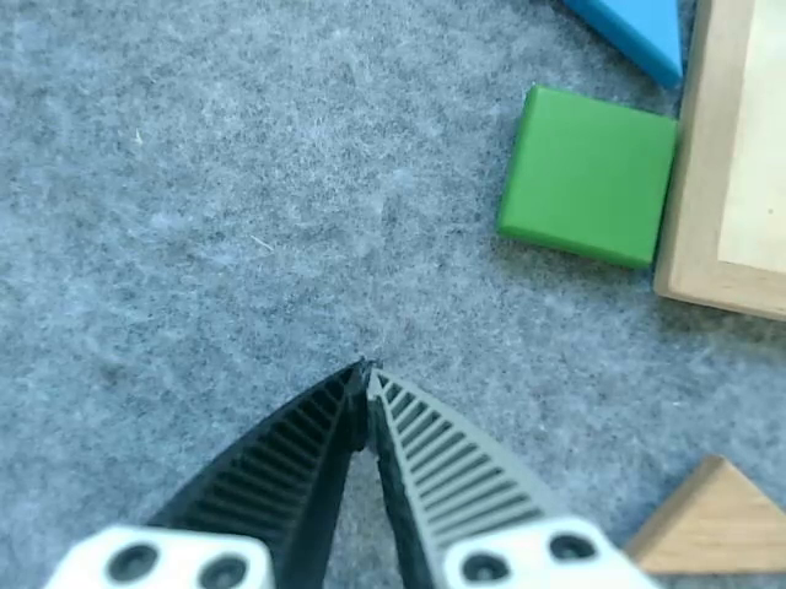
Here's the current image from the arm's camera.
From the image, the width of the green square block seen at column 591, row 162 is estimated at 3.5 centimetres.
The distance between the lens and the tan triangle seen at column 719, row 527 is 12.0 centimetres.
